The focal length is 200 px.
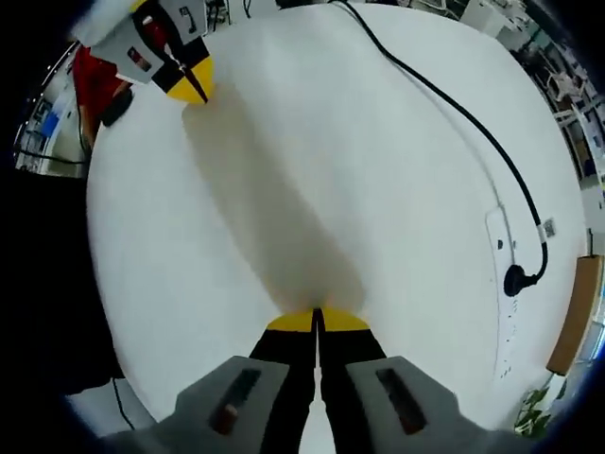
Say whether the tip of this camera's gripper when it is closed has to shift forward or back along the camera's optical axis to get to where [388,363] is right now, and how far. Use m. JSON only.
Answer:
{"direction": "back", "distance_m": 0.075}

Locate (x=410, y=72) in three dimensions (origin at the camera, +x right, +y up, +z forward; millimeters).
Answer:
(114, 174, 164)

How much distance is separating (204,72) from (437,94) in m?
0.233

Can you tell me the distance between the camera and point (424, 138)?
0.163m

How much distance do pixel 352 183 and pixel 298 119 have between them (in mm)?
79

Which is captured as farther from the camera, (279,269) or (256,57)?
(256,57)

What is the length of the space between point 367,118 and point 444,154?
0.086m

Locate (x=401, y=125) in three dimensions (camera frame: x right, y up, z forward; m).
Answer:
(0.087, 0.094, 0.166)

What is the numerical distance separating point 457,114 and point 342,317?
0.808ft

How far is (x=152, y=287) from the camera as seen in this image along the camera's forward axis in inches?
6.16

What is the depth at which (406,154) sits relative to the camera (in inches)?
6.37

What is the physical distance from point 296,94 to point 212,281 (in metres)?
0.198

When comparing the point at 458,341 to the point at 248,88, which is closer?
the point at 458,341

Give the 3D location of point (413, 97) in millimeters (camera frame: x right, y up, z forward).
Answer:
(112, 137, 170)

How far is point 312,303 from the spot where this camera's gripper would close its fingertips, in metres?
0.026

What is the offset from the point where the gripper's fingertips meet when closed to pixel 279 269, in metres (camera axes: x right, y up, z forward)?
(-0.038, 0.018, 0.027)

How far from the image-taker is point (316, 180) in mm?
162

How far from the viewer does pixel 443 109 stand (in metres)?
0.167

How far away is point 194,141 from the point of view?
0.569 feet

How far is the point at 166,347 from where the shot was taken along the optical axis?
14.7 cm

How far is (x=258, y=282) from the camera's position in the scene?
0.503ft

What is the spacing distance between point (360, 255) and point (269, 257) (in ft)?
0.236

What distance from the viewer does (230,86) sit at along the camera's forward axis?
18.2cm

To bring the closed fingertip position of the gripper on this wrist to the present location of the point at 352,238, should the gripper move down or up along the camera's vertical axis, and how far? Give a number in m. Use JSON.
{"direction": "up", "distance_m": 0.042}

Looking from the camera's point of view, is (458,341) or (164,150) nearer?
(458,341)
